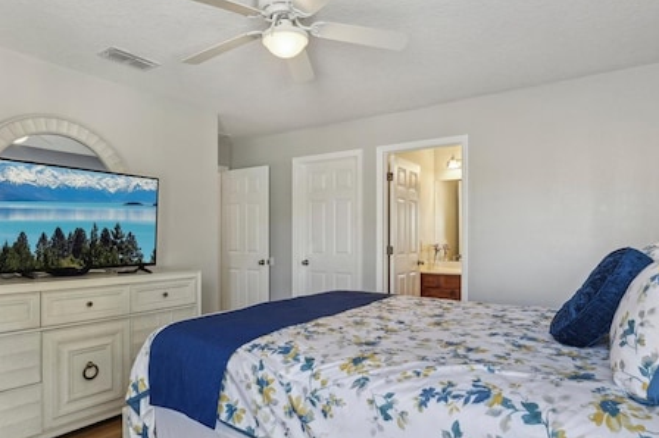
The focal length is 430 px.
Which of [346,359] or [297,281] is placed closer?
[346,359]

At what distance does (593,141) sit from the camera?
10.7 feet

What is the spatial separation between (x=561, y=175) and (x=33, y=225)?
3.78 metres

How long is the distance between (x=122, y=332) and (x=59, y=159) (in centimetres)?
129

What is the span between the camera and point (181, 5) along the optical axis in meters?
2.33

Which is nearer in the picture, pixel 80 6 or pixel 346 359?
pixel 346 359

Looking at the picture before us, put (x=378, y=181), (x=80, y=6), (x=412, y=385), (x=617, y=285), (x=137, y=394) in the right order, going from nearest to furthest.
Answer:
(x=412, y=385), (x=617, y=285), (x=137, y=394), (x=80, y=6), (x=378, y=181)

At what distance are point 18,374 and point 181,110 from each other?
2.47 m

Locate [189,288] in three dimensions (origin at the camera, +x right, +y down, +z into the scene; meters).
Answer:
(-1.09, 0.55, 3.29)

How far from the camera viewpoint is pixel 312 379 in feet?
4.42

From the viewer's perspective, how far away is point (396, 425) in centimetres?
115

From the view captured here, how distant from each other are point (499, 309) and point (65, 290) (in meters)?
2.55

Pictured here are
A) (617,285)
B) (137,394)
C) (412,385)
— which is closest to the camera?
(412,385)

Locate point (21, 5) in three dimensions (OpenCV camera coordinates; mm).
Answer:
(-1619, -1117, 2329)

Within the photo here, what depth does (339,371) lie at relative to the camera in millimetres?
1341

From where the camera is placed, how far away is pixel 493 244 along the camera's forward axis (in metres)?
3.62

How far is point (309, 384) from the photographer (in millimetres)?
1346

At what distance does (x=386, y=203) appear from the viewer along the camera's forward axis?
4258 mm

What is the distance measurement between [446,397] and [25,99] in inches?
127

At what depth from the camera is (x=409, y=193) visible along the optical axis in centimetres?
465

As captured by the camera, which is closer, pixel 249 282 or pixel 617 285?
pixel 617 285

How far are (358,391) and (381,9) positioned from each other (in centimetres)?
198

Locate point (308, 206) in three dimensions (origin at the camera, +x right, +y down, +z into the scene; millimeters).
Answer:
(-233, -125, 4695)
